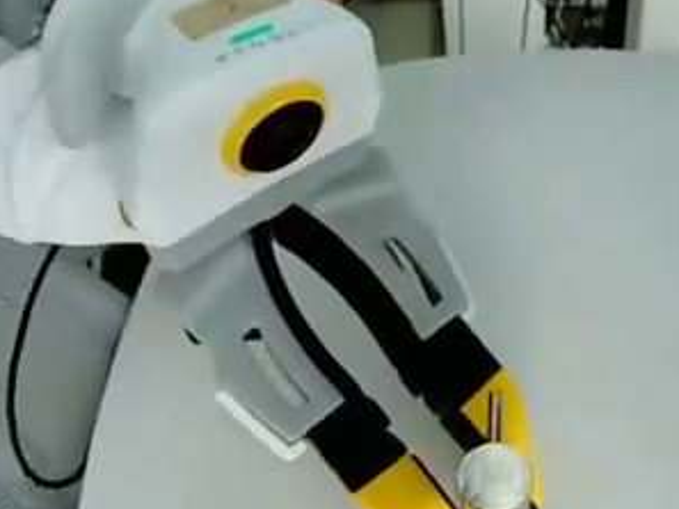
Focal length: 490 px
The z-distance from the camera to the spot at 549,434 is 0.165 metres.
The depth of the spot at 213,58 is 0.088 metres.
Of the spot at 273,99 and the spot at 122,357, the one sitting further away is the spot at 122,357.
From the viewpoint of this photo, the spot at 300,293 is 0.254 metres away.
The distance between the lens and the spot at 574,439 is 0.160 metres.
